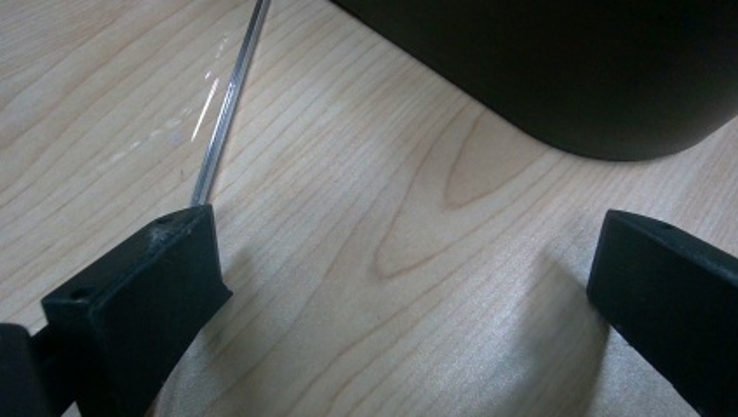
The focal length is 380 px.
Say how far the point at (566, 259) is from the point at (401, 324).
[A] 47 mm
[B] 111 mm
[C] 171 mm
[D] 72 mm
A
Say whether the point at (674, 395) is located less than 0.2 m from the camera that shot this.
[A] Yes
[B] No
A
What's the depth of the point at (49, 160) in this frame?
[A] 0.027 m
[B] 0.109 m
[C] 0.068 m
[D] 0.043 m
B
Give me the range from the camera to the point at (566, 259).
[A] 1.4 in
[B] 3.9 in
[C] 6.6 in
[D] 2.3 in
B
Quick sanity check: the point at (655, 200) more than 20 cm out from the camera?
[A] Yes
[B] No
B
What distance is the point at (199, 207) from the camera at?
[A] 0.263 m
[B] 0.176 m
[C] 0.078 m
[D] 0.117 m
C
